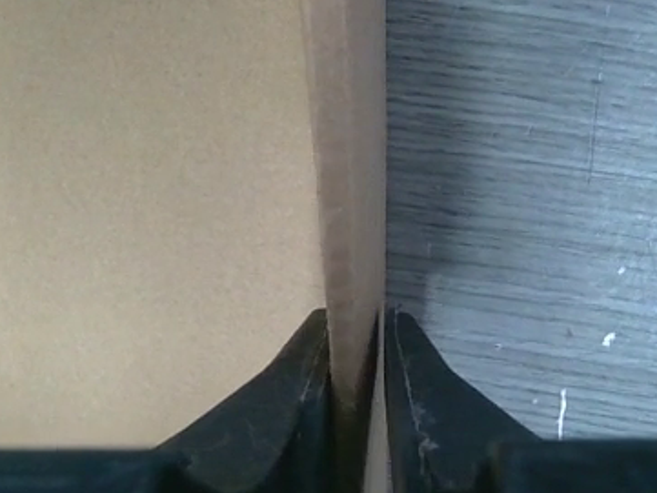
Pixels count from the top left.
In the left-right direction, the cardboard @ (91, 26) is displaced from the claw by 5.7 centimetres to the left.
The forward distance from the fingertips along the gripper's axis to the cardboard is 5.1 centimetres.
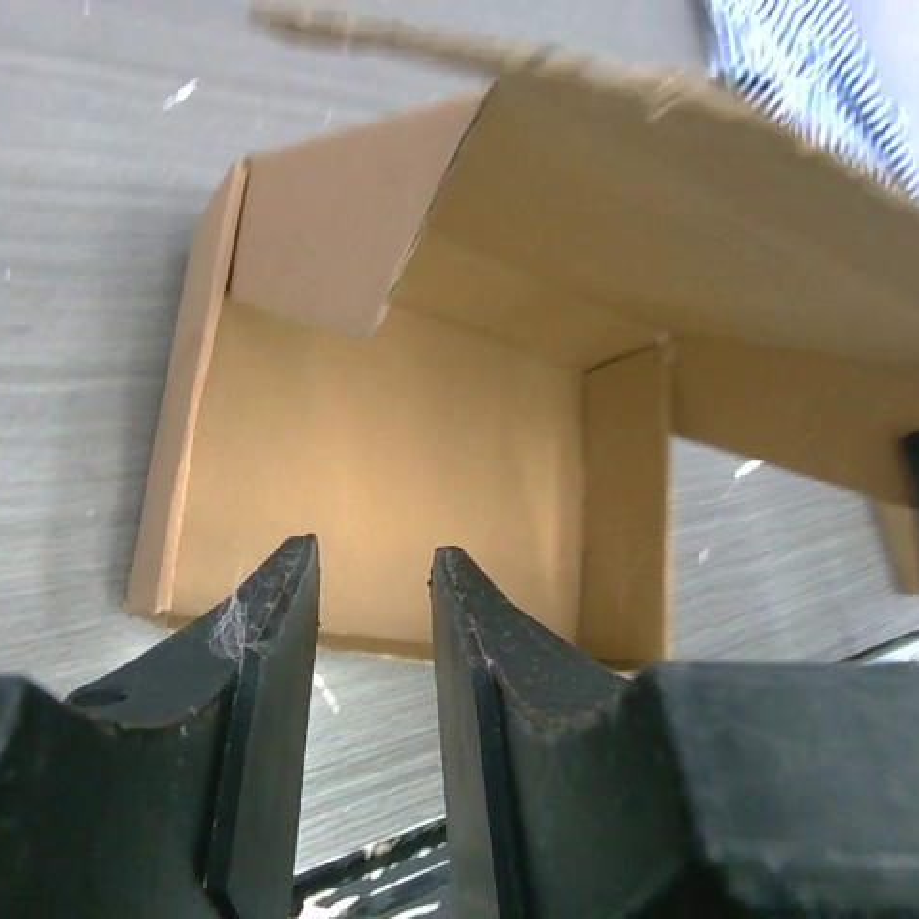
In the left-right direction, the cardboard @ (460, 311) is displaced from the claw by 4.6 centimetres to the right.
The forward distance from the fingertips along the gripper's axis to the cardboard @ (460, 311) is 24.0 centimetres.
